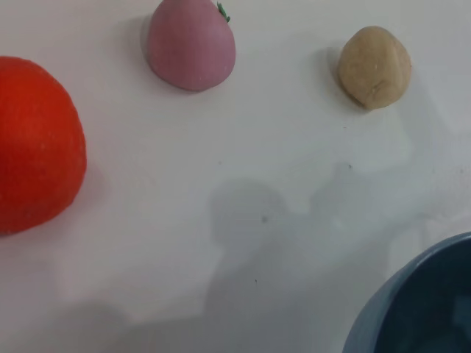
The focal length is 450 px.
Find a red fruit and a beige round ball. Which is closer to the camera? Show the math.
Red fruit: at (43, 159), depth ≈ 20.3 cm
Beige round ball: at (375, 66), depth ≈ 35.0 cm
Compare the depths: 20.3 < 35.0
Closer: red fruit
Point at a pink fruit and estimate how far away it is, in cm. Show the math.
Pixel: (190, 40)
Edge pixels: (148, 45), (235, 45)
Size in the image = 235 − 148 = 87 px
Real size ≈ 5.7 cm
Distance = focal length × real size ÷ size in the image = 450 × 5.7 ÷ 87 = 29.5 cm
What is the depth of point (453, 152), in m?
0.405
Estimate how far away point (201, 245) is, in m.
0.272
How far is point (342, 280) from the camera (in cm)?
30.3
